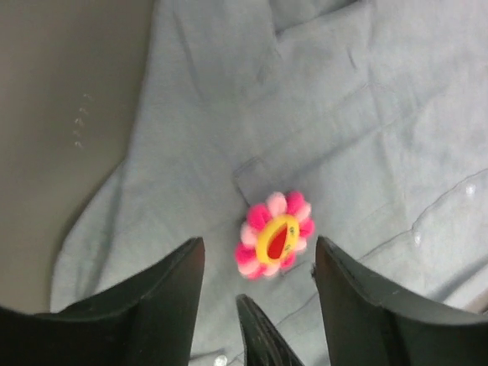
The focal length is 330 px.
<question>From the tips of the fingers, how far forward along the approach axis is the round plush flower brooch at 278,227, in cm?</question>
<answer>5.5 cm</answer>
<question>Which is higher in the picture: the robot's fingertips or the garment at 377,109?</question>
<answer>The garment at 377,109</answer>
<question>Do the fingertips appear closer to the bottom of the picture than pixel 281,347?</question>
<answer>No</answer>
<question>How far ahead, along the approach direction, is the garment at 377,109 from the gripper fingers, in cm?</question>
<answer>13.7 cm</answer>
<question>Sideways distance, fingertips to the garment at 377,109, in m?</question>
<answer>0.092 m to the right</answer>
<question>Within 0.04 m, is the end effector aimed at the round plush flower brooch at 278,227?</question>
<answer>No</answer>
